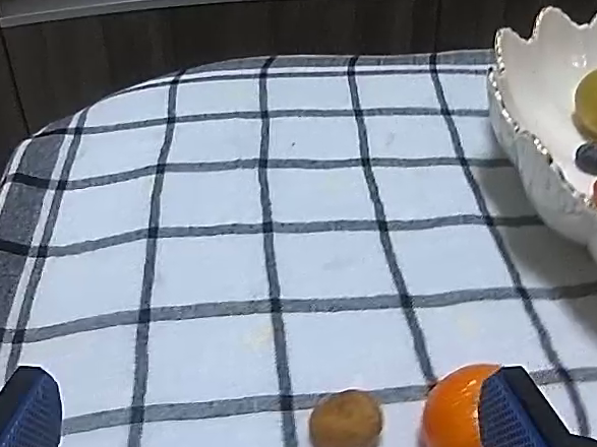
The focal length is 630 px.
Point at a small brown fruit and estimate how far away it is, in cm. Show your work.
Pixel: (346, 424)
Endpoints: (307, 426), (382, 426)
Size in pixels = 382 − 307 = 75 px
Physical size ≈ 2.8 cm
Depth = focal length × physical size ÷ size in pixels = 630 × 2.8 ÷ 75 = 23.5 cm
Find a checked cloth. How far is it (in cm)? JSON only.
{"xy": [176, 229], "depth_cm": 32.6}
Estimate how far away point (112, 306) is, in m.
0.286
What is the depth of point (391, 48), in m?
0.831
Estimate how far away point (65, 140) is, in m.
0.387
